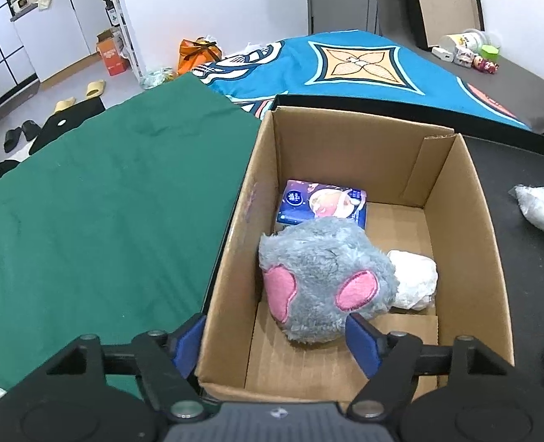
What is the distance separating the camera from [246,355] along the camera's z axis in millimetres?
194

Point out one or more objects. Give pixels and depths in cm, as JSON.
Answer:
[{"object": "white crumpled wad", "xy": [414, 277], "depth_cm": 19.8}, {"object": "black tray", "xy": [503, 244], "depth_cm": 25.2}, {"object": "blue tissue pack", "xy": [321, 206], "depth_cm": 25.3}, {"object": "cardboard box", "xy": [473, 216], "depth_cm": 17.5}, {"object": "blue patterned blanket", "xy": [357, 64], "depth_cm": 48.6}, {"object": "green cloth", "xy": [95, 216], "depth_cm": 33.2}]

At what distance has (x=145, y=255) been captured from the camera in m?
0.290

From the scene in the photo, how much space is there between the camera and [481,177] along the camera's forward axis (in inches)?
11.91

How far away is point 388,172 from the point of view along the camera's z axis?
9.95 inches

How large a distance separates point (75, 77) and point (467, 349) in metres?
2.639

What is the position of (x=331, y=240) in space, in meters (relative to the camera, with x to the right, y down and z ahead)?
(0.035, 0.011, 0.179)

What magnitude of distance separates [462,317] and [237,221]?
158 mm

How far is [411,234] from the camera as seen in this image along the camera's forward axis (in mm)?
257

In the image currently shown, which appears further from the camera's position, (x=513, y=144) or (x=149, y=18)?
(x=149, y=18)

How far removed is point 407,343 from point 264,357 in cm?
14.2

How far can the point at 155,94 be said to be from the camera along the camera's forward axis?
49.6cm

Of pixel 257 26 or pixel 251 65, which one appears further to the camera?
pixel 257 26

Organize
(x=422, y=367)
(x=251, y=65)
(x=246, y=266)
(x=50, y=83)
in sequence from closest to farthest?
(x=422, y=367) < (x=246, y=266) < (x=251, y=65) < (x=50, y=83)

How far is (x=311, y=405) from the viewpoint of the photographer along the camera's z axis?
58 mm

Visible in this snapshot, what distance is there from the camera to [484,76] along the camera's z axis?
1.793 feet

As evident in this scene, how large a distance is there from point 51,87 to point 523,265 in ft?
9.397

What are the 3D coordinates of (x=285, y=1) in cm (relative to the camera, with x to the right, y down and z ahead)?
(6.3, -116.2, 132.8)
